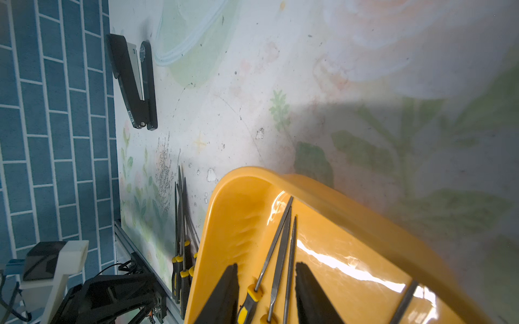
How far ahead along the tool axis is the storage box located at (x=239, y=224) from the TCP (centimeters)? 7 cm forward.
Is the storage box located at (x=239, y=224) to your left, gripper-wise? yes
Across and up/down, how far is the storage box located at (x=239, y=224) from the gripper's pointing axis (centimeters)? 2 cm left, 3 cm down.
